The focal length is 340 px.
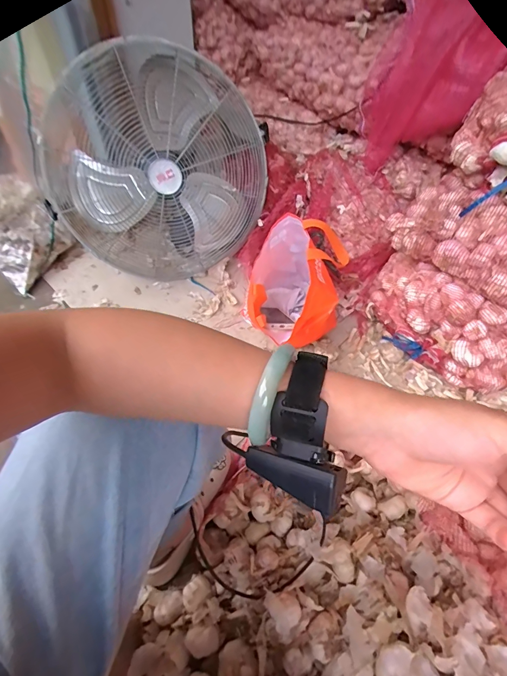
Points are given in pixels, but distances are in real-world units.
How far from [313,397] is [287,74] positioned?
3.767 ft

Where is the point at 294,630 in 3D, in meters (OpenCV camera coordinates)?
(0.057, 0.410, 0.478)

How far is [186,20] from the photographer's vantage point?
1.166m

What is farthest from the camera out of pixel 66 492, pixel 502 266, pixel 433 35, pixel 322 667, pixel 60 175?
pixel 60 175

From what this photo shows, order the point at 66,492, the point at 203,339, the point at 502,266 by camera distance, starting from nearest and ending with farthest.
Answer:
the point at 203,339
the point at 66,492
the point at 502,266

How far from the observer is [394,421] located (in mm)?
210

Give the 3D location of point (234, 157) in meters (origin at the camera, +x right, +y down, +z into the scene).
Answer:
(-0.050, -0.478, 0.903)

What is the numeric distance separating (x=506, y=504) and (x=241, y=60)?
55.40 inches

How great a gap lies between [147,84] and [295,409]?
907 millimetres

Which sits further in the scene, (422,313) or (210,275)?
(210,275)

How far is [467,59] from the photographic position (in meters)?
0.708

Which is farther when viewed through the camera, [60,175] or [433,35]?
[60,175]

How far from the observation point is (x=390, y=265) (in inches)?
33.11

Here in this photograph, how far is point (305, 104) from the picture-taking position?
1.049 m

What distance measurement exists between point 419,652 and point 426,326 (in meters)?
0.535

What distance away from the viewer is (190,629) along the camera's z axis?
52.7 cm

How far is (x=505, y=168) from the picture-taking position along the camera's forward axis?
22.16 inches

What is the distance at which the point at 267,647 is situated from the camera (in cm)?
48.7

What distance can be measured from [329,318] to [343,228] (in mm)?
295

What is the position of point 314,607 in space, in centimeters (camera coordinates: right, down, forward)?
(8.8, 38.8, 49.1)

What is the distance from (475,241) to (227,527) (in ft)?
2.250

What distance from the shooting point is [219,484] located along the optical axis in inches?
24.99

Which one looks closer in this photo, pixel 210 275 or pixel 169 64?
pixel 169 64
